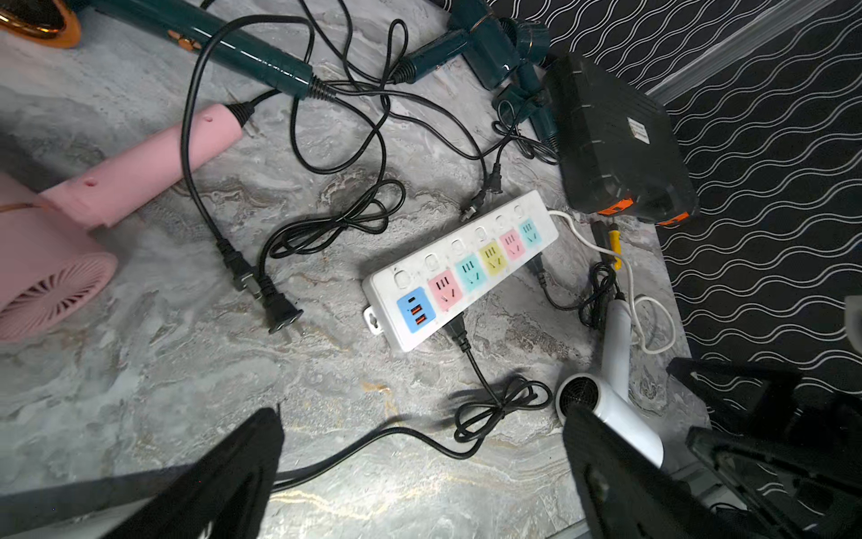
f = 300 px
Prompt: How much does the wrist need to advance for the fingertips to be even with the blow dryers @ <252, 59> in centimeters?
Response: 25.7 centimeters

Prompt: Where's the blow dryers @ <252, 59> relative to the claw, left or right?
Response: left

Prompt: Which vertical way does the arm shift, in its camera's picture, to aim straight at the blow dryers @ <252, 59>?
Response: up

